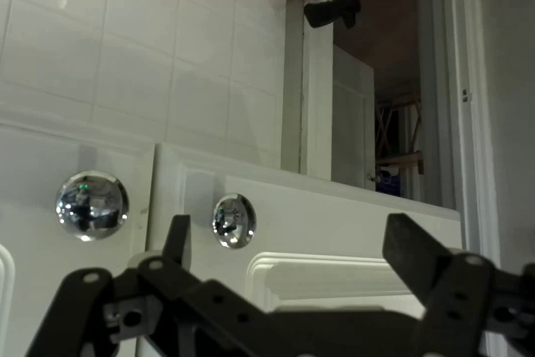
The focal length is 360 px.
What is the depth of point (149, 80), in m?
0.55
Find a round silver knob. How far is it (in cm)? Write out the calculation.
Location: (92, 200)
Endpoints: (58, 216), (127, 193)
Size in the image = √((127 - 58)² + (216 - 193)²) = 73 px
True size ≈ 3.0 cm
Distance = focal length · true size / size in the image = 360 · 3.0 / 73 = 14.8 cm
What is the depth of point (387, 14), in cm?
216.9
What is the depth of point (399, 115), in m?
3.13
